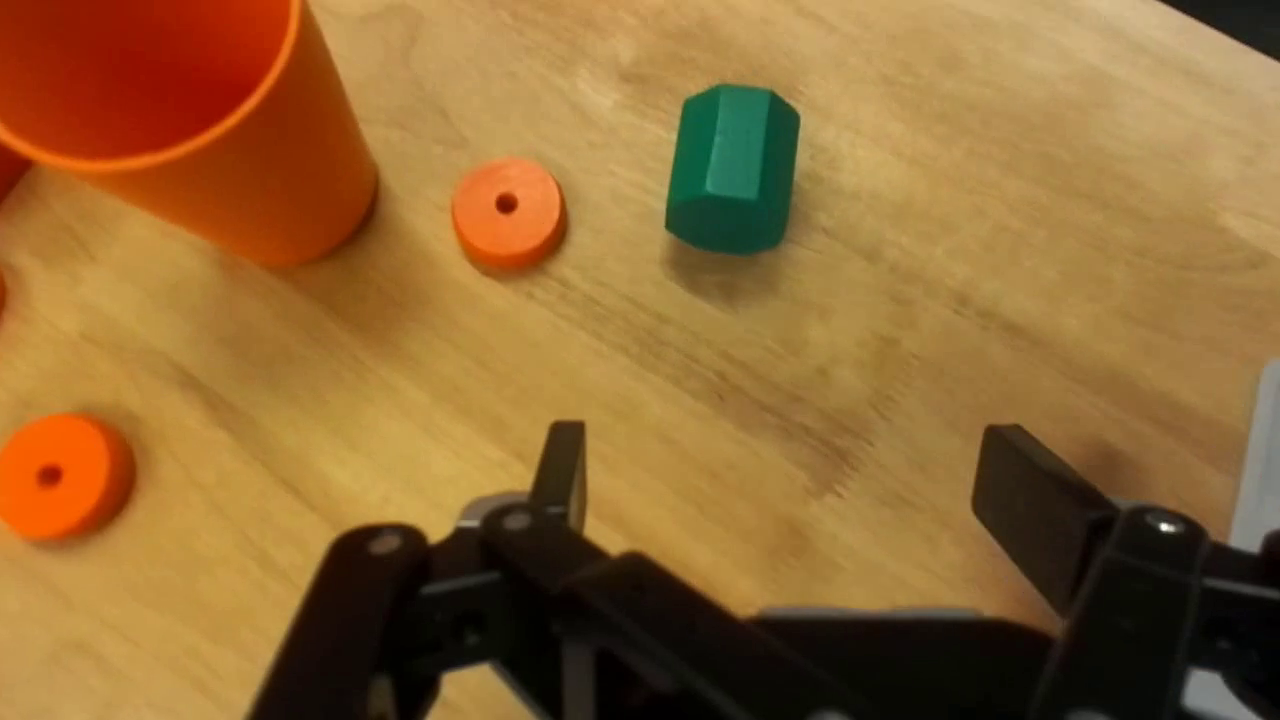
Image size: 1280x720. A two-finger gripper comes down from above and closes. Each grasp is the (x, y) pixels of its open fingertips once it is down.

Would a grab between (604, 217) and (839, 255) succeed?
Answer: Yes

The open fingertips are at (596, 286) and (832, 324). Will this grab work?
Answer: No

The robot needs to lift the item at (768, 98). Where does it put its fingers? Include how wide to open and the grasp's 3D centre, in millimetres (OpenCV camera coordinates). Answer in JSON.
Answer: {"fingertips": [[638, 179], [817, 202]], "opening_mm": 59, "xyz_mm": [28, -57, 241]}

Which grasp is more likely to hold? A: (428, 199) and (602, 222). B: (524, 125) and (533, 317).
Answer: B

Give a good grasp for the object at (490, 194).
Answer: [[514, 134], [525, 307]]

